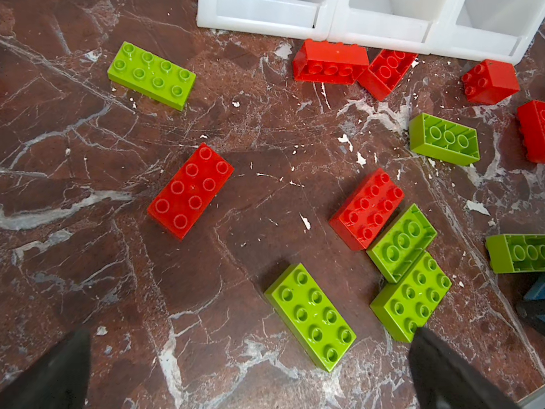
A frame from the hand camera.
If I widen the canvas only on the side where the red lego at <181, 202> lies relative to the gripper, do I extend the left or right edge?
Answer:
Left
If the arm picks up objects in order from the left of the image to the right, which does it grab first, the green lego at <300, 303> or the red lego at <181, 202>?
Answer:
The red lego
